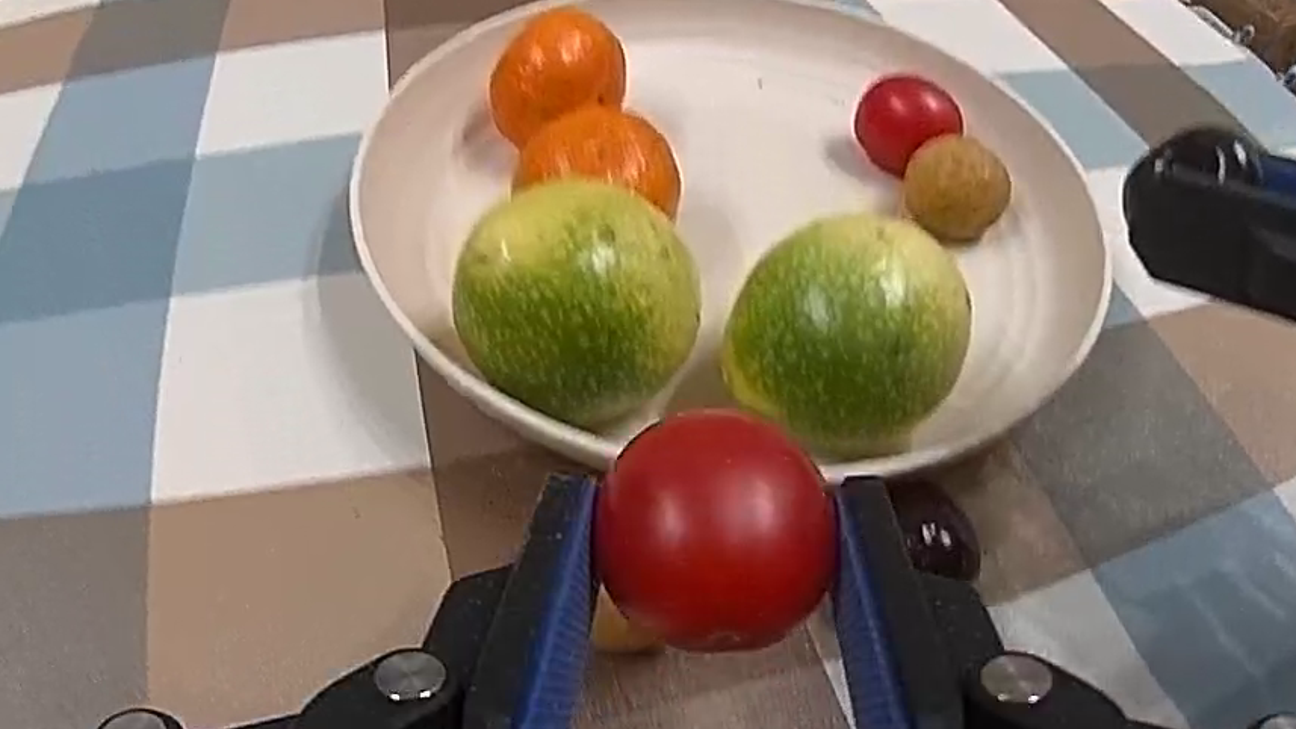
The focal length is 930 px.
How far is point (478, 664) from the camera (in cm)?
8.1
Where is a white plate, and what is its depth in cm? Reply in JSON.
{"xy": [750, 85], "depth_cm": 30.6}
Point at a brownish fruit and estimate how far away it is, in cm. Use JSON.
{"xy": [961, 188], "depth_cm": 24.2}
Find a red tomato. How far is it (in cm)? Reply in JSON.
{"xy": [717, 528], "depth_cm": 10.5}
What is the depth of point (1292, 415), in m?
0.223
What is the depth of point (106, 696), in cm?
13.7
